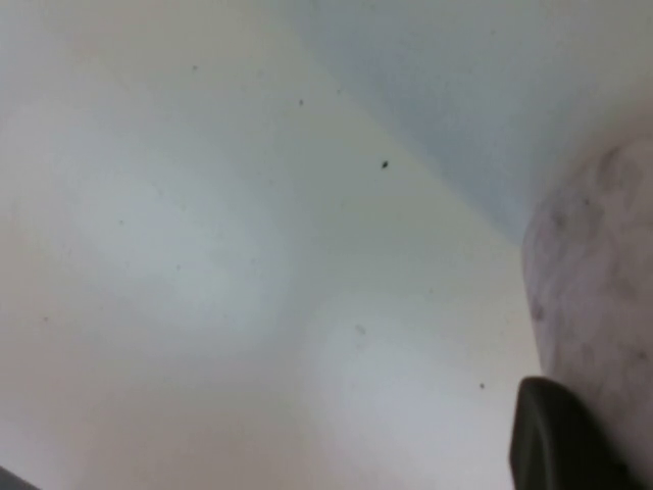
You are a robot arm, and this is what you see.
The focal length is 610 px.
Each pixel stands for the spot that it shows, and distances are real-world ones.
Input: What distance is there between the spot at <303, 281> and the spot at <505, 23>? A rough figure will do.
Output: 8 centimeters
Input: What's the z-distance of the spot at <243, 116> from the camera? A rough figure will do.
Output: 14 centimeters
Input: Work out how far the spot at <303, 281> is from the camera's viewpoint. A rough figure will do.
Output: 16 centimeters
Input: distance from camera to the spot at <470, 124>? A rough figure will do.
Output: 13 centimeters
